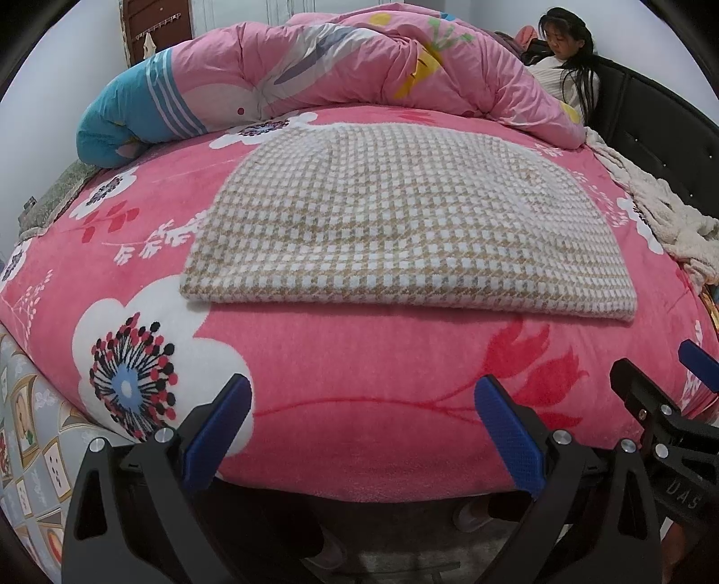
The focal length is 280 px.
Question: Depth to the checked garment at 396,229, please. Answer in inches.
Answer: 9.1 inches

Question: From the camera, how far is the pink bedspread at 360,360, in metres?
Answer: 0.198 metres

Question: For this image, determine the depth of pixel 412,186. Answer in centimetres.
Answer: 24.7 centimetres

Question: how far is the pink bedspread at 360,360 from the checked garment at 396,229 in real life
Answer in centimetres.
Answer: 11.4 centimetres

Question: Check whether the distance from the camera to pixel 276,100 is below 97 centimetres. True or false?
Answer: True

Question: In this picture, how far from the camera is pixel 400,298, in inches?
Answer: 8.2 inches

